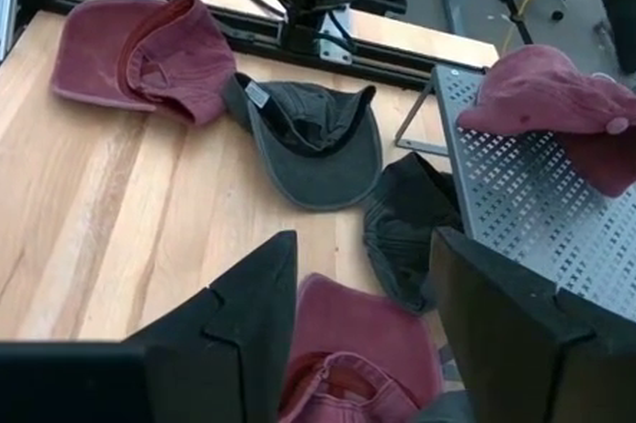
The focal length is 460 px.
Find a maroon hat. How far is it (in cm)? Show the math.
Position in the image: (145, 56)
Endpoints: (64, 33), (234, 68)
Span in the image = sqrt((234 - 64)^2 + (68 - 33)^2) = 174 px
Physical span: about 21.1 cm
Distance from the camera = focal length * physical span / span in the image = 460 * 21.1 / 174 = 55.8 cm
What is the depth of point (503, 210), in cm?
43.4
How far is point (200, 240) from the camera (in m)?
0.486
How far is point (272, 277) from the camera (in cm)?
7.6
